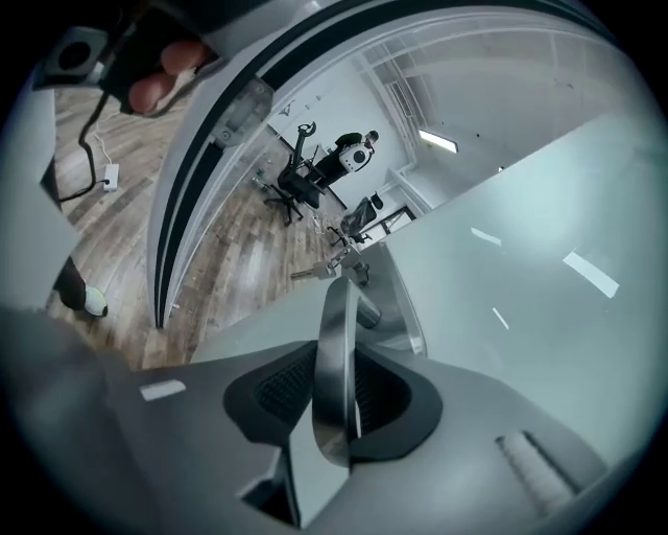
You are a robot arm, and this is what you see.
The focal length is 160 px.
<question>Distance from the surface at (276,284) to the surface at (304,227)? Round it.</question>
<answer>1.2 m</answer>
<question>Distance from the surface at (357,231) to the surface at (342,229)? Round it.</question>
<answer>0.3 m</answer>
<question>Distance from the surface at (255,293) to the surface at (230,225)? Round it.</question>
<answer>0.7 m</answer>
<question>Please compare the surface at (230,225) and the surface at (357,231) and say which is nearer to the camera.</question>
<answer>the surface at (230,225)</answer>
